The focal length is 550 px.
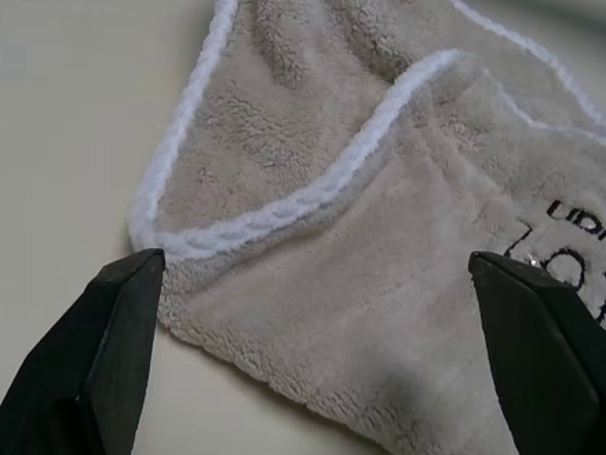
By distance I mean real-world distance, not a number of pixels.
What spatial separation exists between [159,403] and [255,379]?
0.103ft

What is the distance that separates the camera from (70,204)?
8.71 inches

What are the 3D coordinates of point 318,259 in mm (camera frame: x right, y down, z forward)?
(6, 12, 201)

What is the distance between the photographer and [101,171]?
0.237m

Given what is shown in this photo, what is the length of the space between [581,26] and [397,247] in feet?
0.959

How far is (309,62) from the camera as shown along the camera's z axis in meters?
0.238

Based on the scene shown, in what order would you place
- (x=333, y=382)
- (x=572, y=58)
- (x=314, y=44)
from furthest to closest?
(x=572, y=58) > (x=314, y=44) > (x=333, y=382)

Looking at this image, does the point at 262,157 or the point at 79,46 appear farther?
the point at 79,46

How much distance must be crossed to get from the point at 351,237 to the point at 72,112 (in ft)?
0.521

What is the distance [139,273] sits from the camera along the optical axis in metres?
0.100

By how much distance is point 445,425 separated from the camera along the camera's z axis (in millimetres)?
166

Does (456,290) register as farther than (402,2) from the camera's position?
No

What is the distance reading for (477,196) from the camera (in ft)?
0.755

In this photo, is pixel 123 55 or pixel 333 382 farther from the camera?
pixel 123 55

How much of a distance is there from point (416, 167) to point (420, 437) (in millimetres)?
112

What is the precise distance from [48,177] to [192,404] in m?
0.126

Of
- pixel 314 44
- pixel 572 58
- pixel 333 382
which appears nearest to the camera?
pixel 333 382

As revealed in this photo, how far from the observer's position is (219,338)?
0.593ft

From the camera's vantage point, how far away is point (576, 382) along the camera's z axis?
0.082m

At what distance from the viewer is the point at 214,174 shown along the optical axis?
220mm

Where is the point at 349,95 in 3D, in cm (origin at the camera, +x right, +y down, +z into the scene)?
(2.1, -5.9, 24.7)

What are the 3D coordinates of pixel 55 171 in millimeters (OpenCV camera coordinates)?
(-110, -25, 235)
